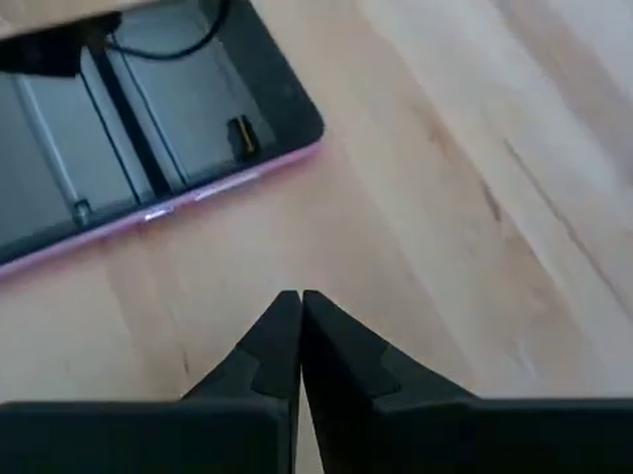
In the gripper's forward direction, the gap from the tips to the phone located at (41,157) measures 4.4 cm.
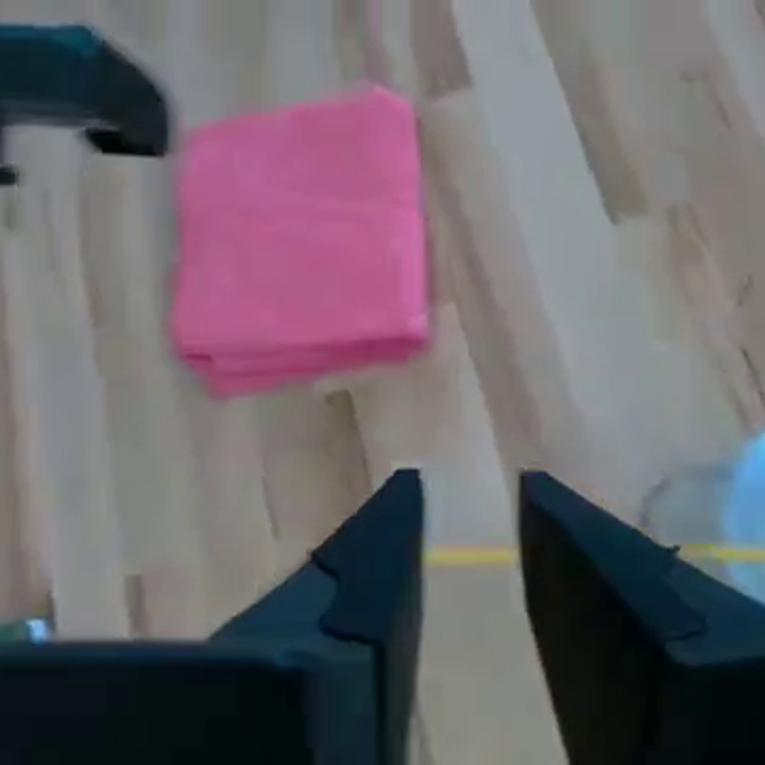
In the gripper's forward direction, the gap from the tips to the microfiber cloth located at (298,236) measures 29.7 cm.
